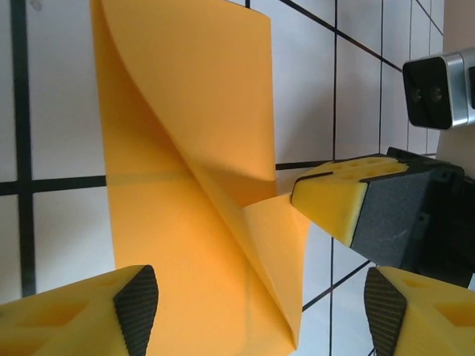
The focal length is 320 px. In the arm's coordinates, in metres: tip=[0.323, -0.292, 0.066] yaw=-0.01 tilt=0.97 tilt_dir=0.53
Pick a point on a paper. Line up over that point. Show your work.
Paper: at (183, 55)
Going straight down, the gripper lands at: (152, 247)
Gap right in the image ≈ 0.013 m
Gap up in the image ≈ 0.080 m
Image right, in the arm's axes = (cos(yaw), sin(yaw)) = (cos(-0.01), sin(-0.01)) = (1.000, -0.010)
Image up, in the arm's axes = (-sin(yaw), cos(yaw)) = (0.010, 1.000)
Move = gap right * image right + gap up * image up = 0.013 * (1.000, -0.010) + 0.080 * (0.010, 1.000) = (0.014, 0.080) m
Target = tip + move = (0.323, -0.292) + (0.014, 0.080) = (0.337, -0.212) m
Distance to move = sqrt(0.014^2 + 0.080^2) = 0.081 m
Lined up before the move (within 0.02 m)? 0.081 >= 0.02, so no
